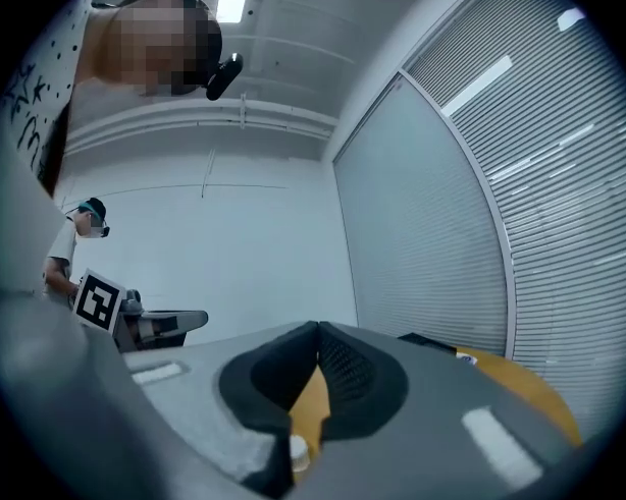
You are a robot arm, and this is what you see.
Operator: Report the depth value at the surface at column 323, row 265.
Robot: ~1.55 m
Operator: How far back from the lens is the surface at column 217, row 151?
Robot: ~1.47 m
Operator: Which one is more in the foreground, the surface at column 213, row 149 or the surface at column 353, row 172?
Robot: the surface at column 353, row 172
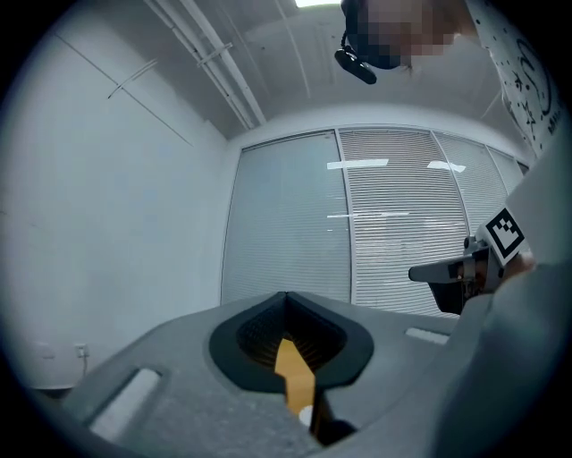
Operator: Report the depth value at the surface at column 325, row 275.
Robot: ~0.89 m
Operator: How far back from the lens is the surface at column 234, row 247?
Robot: ~1.17 m
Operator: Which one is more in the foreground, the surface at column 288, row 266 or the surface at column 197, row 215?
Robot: the surface at column 288, row 266
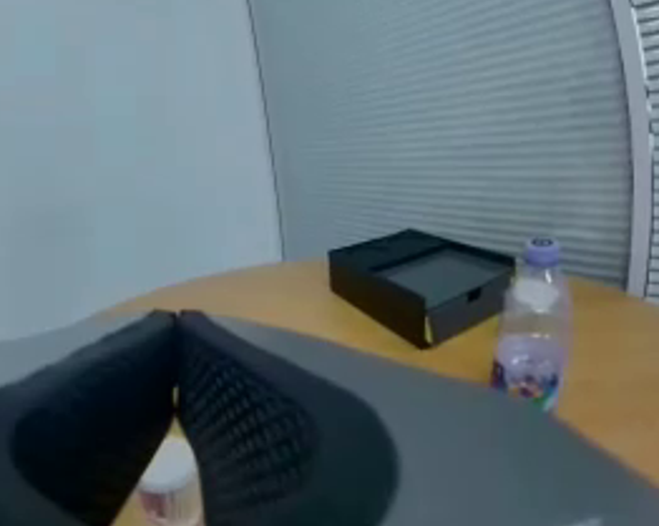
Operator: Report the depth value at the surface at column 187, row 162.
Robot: ~1.39 m
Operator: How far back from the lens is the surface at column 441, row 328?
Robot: ~0.59 m
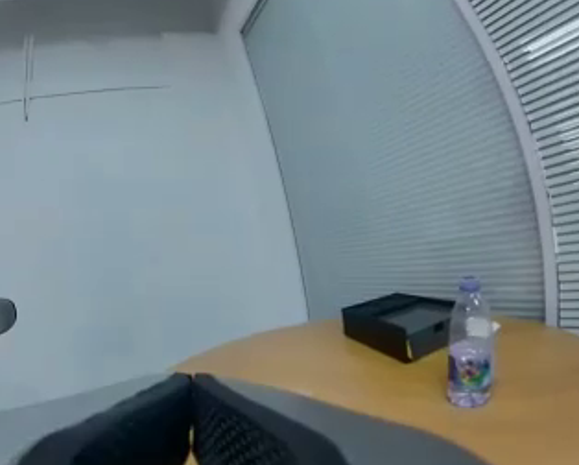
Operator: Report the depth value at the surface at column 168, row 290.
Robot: ~1.36 m
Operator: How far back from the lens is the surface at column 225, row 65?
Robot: ~1.79 m
